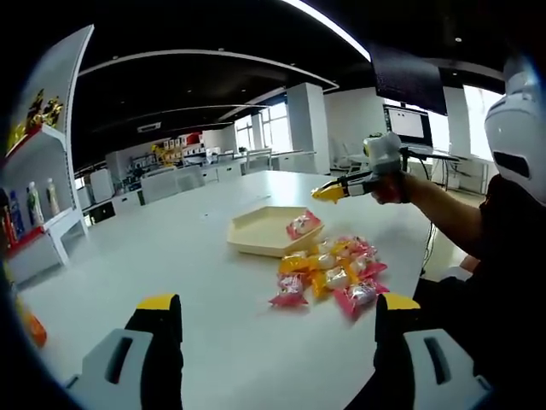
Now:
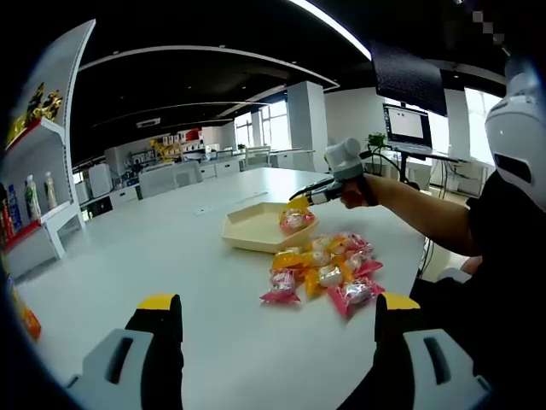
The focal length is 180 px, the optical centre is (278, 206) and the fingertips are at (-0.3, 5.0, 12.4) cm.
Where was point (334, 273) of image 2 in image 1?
[341, 276]
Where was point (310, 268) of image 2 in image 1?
[317, 271]
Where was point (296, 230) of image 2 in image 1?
[302, 233]
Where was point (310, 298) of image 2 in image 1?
[317, 301]
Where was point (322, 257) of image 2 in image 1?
[328, 260]
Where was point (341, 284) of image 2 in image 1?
[348, 286]
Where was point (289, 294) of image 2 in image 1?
[297, 297]
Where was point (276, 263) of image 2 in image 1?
[283, 267]
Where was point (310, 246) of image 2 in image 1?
[316, 249]
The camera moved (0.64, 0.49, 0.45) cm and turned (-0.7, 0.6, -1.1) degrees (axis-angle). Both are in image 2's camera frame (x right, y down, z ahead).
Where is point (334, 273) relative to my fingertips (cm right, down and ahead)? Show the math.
Same point in image 1: (341, 276)
Lens distortion: small
Without the rotation = (341, 276) rotated by (0.7, -0.6, 1.1) degrees = (337, 274)
Parallax in x = 337 - 334 = 3 px, too small to triangulate
Estimated depth ~ 22.4 cm
Right of the camera ~ 7.7 cm
Down from the camera ~ 9.1 cm
From the fingertips = (right, down, depth) - fingertips = (7.7, 9.1, 22.4) - (-0.3, 5.0, 12.4) = (8.0, 4.1, 10.0) cm
Would the fingertips close on that exact spot? no
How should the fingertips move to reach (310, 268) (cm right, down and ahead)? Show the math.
Same point in image 1: (317, 271)
Lens distortion: small
Without the rotation = (317, 271) rotated by (0.7, -0.6, 1.1) degrees = (314, 269)
Parallax in x = 314 - 310 = 4 px, too small to triangulate
Estimated depth ~ 24.8 cm
Right of the camera ~ 4.8 cm
Down from the camera ~ 9.0 cm
From the fingertips = (right, down, depth) - fingertips = (4.8, 9.0, 24.8) - (-0.3, 5.0, 12.4) = (5.1, 4.0, 12.4) cm
Would the fingertips close on that exact spot? no
